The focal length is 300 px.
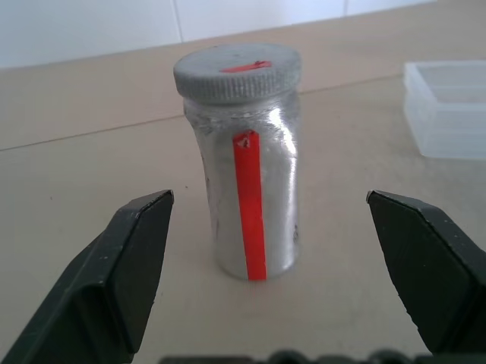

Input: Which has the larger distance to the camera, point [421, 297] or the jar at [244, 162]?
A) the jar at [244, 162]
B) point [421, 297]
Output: A
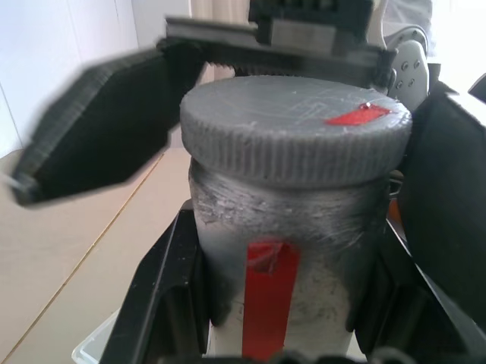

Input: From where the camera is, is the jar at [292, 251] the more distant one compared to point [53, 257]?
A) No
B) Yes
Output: A
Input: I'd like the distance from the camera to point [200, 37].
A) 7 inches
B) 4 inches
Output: B
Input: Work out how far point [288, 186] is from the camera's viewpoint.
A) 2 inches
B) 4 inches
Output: A
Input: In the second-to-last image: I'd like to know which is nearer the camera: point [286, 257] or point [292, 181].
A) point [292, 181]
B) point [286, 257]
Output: A
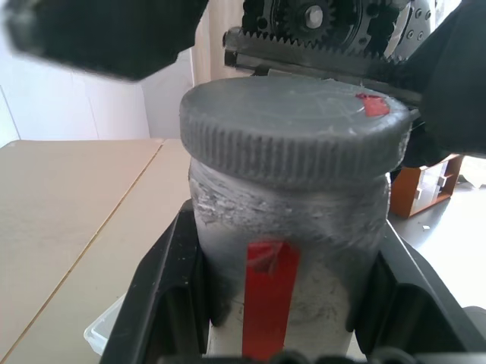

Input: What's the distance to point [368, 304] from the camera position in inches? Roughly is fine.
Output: 3 inches
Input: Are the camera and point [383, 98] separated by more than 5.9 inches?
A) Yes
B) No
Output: B
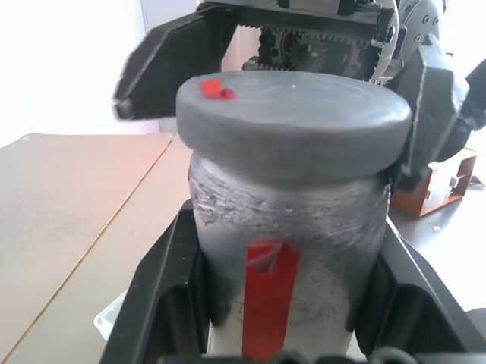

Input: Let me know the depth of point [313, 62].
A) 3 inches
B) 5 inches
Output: B
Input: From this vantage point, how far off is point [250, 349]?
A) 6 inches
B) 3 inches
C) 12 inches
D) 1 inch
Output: B
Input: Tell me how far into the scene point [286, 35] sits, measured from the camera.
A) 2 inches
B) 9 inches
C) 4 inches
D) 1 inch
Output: C
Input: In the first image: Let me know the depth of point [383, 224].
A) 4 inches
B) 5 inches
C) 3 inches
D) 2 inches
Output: A
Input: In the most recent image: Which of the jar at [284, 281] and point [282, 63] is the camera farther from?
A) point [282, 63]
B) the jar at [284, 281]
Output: A
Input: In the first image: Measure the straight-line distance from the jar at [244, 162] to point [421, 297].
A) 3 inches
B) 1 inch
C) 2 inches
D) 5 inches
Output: A
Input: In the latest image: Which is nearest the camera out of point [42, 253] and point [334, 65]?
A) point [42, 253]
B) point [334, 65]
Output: B
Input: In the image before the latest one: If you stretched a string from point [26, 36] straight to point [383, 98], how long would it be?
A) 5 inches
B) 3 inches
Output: B
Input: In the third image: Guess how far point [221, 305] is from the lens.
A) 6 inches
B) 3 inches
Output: B
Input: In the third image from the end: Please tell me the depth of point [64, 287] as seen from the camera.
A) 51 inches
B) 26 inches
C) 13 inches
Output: C
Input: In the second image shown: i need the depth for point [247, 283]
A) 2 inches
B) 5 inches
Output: A
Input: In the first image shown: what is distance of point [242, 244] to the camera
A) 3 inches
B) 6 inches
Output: B
